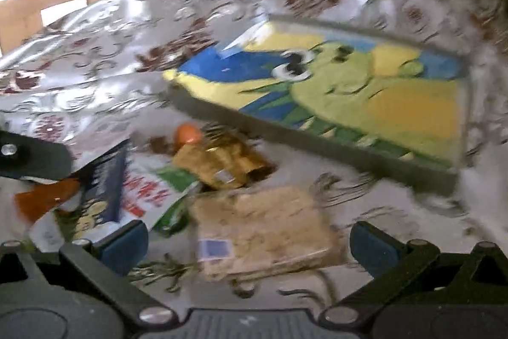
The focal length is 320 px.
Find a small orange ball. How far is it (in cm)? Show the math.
Pixel: (187, 132)
Endpoints: (174, 138), (199, 129)
Size in the image = √((199 - 174)² + (138 - 129)²) = 27 px
Physical size ≈ 2.8 cm
Depth = focal length × physical size / size in the image = 320 × 2.8 / 27 = 33.2 cm
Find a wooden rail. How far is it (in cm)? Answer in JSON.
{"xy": [16, 18], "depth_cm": 50.2}
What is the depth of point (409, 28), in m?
0.450
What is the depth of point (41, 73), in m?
0.400
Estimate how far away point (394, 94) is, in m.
0.361
